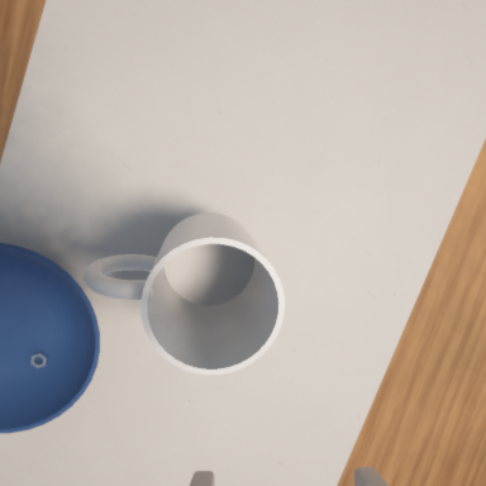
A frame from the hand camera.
Seen from the gripper's frame, the fingertips reach the mug by moving 42 millimetres left, 34 millimetres up and 189 millimetres forward.
The lateral correction needed for the nut is to the left.
I need to move sideways to line up with the bowl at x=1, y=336, and the move is 179 millimetres left.
Along where the gripper points, the separation between its tips and the bowl is 181 millimetres.
